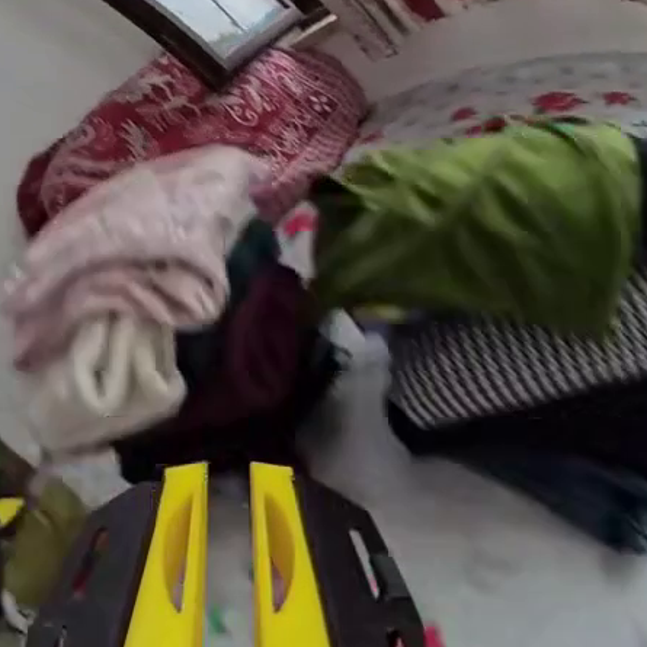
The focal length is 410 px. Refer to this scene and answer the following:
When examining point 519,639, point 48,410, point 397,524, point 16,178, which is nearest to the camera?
point 519,639

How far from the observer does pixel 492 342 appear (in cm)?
40.8

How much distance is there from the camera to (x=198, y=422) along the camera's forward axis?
20.32 inches

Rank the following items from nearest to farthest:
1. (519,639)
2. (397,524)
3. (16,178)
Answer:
(519,639)
(397,524)
(16,178)

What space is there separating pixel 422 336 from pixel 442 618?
0.309 meters

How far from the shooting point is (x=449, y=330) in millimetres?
429

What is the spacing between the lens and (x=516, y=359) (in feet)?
1.313

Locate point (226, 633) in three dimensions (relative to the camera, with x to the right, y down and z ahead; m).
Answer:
(-0.123, 0.443, 0.462)

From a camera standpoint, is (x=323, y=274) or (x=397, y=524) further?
(x=397, y=524)

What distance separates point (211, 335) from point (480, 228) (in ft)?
0.979

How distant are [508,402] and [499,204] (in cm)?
19.7

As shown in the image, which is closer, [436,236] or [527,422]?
[436,236]

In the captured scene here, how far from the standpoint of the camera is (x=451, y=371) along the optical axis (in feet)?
1.424

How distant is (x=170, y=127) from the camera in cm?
137.3

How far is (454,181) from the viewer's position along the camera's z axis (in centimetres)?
35.5

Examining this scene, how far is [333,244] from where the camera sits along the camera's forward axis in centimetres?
37.6

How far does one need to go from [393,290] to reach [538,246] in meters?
0.132

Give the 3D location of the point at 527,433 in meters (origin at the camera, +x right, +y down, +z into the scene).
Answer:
(0.237, 0.105, 0.442)

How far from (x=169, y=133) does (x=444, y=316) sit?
1.315m

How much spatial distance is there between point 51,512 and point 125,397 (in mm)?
705

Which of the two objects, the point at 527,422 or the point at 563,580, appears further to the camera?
the point at 527,422

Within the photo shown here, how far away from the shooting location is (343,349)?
77.3 cm

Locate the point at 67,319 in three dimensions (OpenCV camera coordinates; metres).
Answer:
(-0.270, -0.021, 0.391)
